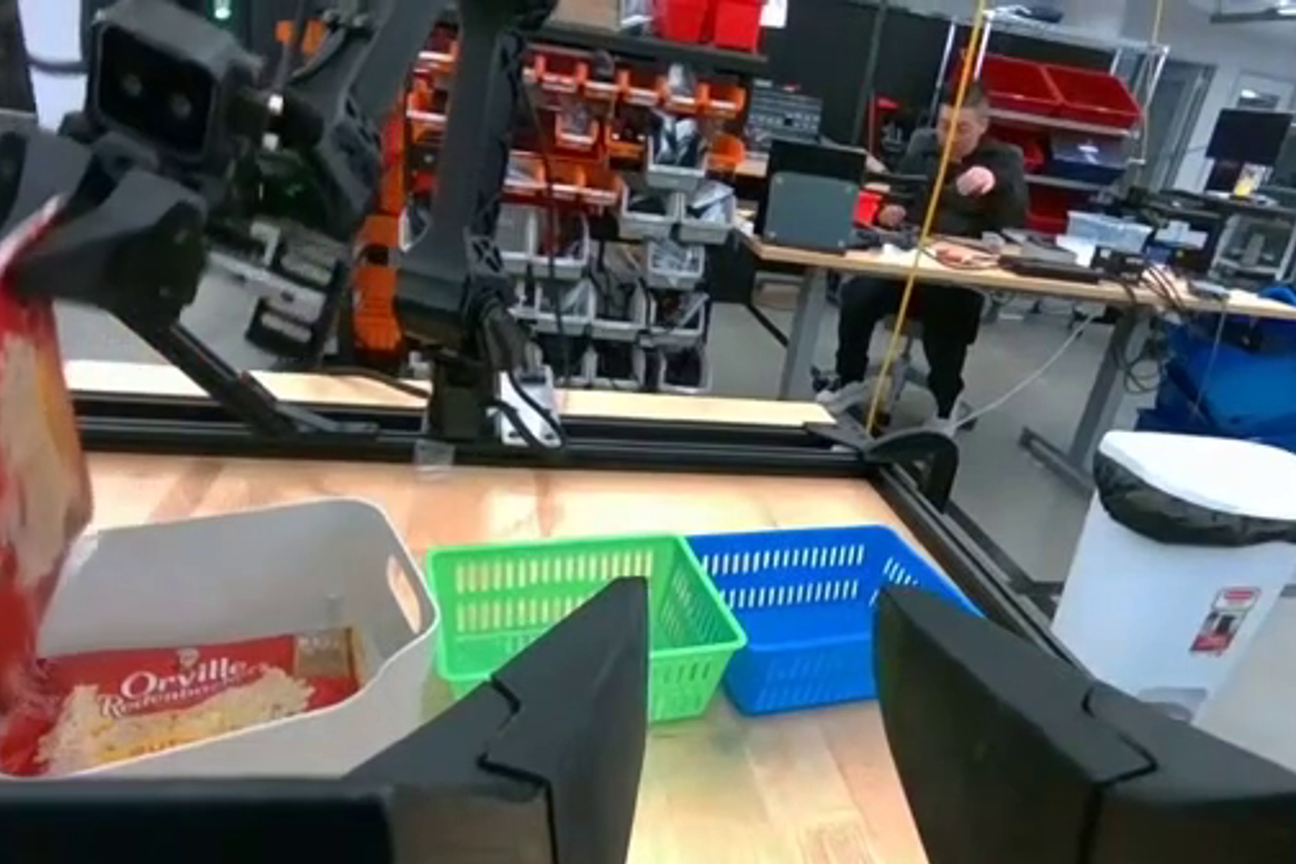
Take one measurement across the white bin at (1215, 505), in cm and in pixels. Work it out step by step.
True span ≈ 41.3 cm
Edges: (1087, 511), (1274, 604)
Span in pixels = sqrt((1274 - 1087)^2 + (604 - 511)^2) = 209 px
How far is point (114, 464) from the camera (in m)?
0.60
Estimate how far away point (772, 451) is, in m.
0.75
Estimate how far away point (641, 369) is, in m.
2.49
